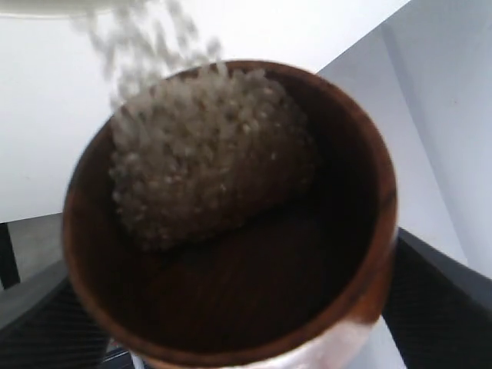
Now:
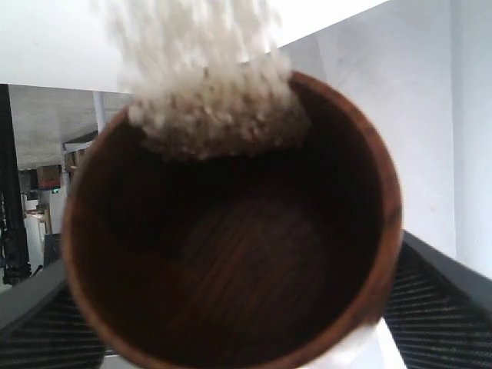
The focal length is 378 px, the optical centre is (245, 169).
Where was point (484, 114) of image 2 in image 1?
[451, 136]
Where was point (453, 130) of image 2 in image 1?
[428, 157]
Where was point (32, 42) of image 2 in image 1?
[25, 176]
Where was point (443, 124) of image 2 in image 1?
[417, 153]
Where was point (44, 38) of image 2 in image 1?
[36, 169]
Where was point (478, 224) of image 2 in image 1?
[486, 239]
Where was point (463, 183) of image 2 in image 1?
[456, 203]
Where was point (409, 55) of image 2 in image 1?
[366, 102]
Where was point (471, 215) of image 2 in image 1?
[476, 232]
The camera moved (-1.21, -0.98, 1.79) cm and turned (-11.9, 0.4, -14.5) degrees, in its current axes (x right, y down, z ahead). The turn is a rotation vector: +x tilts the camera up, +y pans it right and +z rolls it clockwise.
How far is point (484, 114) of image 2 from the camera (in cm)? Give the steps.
Match in image 1: (451, 136)
Lens distortion: small
Without the rotation = (451, 136) rotated by (11.9, -0.4, 14.5) degrees = (465, 110)
Disparity in x = 465 - 484 = -19 px
Pixels from centre = 465 - 245 = 220 px
Depth = (focal length * move right - pixels from centre * move ahead) / disparity = (378 * (-1.21) - 220 * 1.79) / (-19) = (-457.38 - 393.8) / (-19) = -851.18 / (-19) = 44.8 cm
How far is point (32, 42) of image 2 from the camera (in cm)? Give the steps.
Match in image 1: (25, 176)
Lens distortion: small
Without the rotation = (25, 176) rotated by (11.9, -0.4, 14.5) degrees = (30, 39)
Disparity in y = 39 - 42 = -3 px, too small to triangulate
Depth by eye: about 34.8 cm
